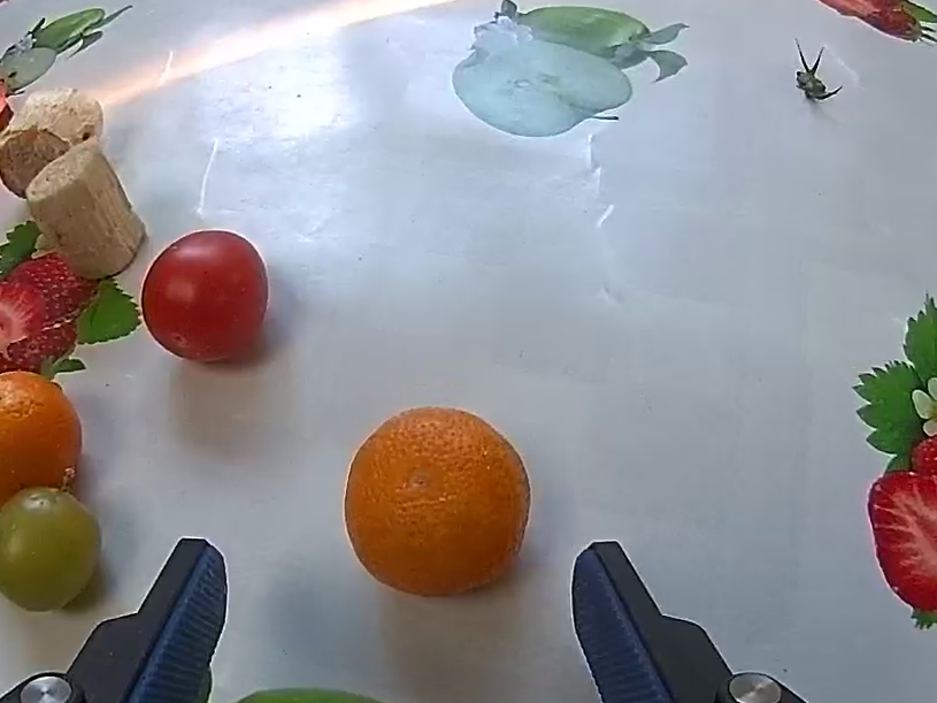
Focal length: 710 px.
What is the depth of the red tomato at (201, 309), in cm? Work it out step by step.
Actual size ≈ 3.1 cm
Opposite edges: (195, 359), (213, 230)
Size in pixels = √((213 - 195)² + (359 - 230)²) = 130 px
Depth = focal length × actual size / size in pixels = 710 × 3.1 / 130 = 16.9 cm
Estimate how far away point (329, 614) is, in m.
0.137
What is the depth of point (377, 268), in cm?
18.5
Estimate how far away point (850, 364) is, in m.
0.147
